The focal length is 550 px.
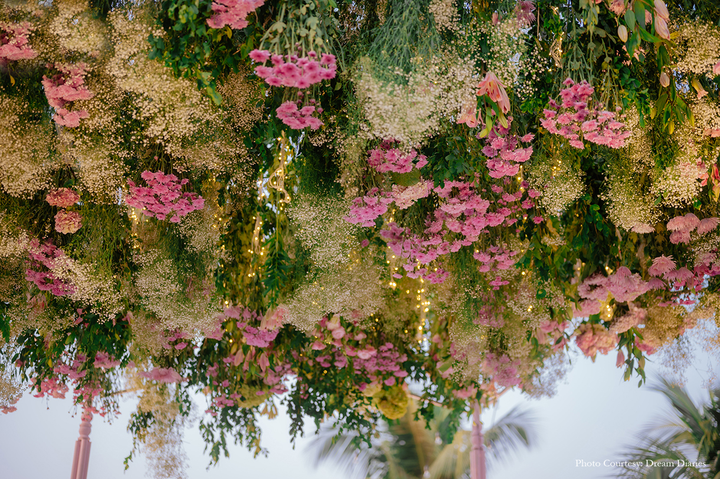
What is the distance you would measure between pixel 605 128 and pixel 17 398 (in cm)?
320

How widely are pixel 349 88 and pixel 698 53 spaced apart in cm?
127

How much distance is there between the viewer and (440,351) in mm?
3982

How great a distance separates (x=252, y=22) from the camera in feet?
6.28

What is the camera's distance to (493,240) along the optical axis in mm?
2951

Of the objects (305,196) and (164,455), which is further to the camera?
(164,455)

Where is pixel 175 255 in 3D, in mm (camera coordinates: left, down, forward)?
(934, 79, 2809)

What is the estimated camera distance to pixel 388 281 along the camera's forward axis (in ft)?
11.0

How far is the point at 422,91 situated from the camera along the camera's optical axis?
1.73m

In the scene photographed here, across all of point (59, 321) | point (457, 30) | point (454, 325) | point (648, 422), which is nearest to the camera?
point (457, 30)

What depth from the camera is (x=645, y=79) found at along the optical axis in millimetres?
2160

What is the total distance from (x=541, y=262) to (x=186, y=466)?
9.13 feet

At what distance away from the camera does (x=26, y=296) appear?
2787mm

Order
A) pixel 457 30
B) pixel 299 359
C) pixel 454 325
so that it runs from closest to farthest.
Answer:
pixel 457 30
pixel 454 325
pixel 299 359

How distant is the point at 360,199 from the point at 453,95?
0.68 metres

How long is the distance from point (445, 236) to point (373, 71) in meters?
1.22

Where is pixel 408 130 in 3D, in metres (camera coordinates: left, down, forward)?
(-0.16, -0.35, 1.78)

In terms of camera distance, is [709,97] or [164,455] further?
[164,455]

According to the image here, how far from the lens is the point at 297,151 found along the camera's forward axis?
264 centimetres

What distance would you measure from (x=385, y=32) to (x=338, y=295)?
4.65ft

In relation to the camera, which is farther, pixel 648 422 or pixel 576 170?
pixel 648 422

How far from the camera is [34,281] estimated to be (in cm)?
265

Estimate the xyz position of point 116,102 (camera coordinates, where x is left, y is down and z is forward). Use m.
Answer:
(0.94, -0.53, 2.15)
